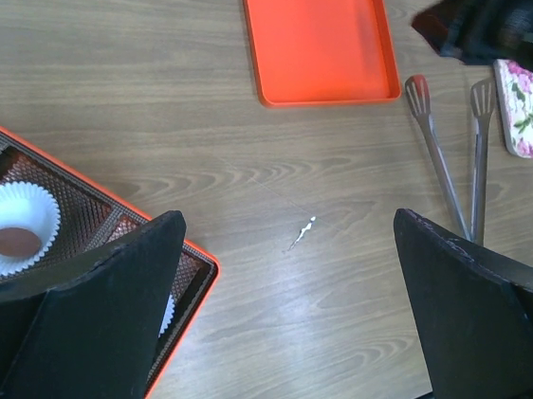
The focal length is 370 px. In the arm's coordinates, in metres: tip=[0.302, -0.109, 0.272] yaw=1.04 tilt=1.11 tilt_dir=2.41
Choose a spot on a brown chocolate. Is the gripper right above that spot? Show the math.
Brown chocolate: pixel (9, 242)
Spot straight below the gripper: (197, 235)
Error right in the picture ~ -0.159 m
Error up in the picture ~ -0.005 m
Picture right, in the arm's axes = (cos(yaw), sin(yaw)) = (cos(1.04), sin(1.04)) = (0.506, 0.862)
Picture up, in the arm's axes = (-sin(yaw), cos(yaw)) = (-0.862, 0.506)
Move = error right * picture right + error up * picture up = -0.159 * (0.506, 0.862) + (-0.005) * (-0.862, 0.506) = (-0.076, -0.140) m
Target = tip + move = (0.302, -0.109) + (-0.076, -0.140) = (0.226, -0.249) m
Distance to move = sqrt((-0.076)**2 + (-0.140)**2) = 0.159 m
Lined up (within 0.02 m)? 0.159 >= 0.02, so no
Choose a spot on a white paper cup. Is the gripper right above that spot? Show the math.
White paper cup: pixel (15, 205)
Spot straight below the gripper: (197, 235)
Error right in the picture ~ -0.157 m
Error up in the picture ~ 0.025 m
Picture right, in the arm's axes = (cos(yaw), sin(yaw)) = (cos(1.04), sin(1.04)) = (0.506, 0.862)
Picture up, in the arm's axes = (-sin(yaw), cos(yaw)) = (-0.862, 0.506)
Move = error right * picture right + error up * picture up = -0.157 * (0.506, 0.862) + 0.025 * (-0.862, 0.506) = (-0.101, -0.123) m
Target = tip + move = (0.302, -0.109) + (-0.101, -0.123) = (0.201, -0.232) m
Distance to move = sqrt((-0.101)**2 + (-0.123)**2) = 0.159 m
Lined up (within 0.02 m)? 0.159 >= 0.02, so no
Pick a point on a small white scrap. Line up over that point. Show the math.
Small white scrap: pixel (308, 227)
Spot straight below the gripper: (197, 235)
Error right in the picture ~ 0.129 m
Error up in the picture ~ 0.010 m
Picture right, in the arm's axes = (cos(yaw), sin(yaw)) = (cos(1.04), sin(1.04)) = (0.506, 0.862)
Picture up, in the arm's axes = (-sin(yaw), cos(yaw)) = (-0.862, 0.506)
Move = error right * picture right + error up * picture up = 0.129 * (0.506, 0.862) + 0.010 * (-0.862, 0.506) = (0.057, 0.116) m
Target = tip + move = (0.302, -0.109) + (0.057, 0.116) = (0.359, 0.007) m
Distance to move = sqrt(0.057**2 + 0.116**2) = 0.129 m
Lined up to begin with (within 0.02 m)? 0.129 >= 0.02, so no
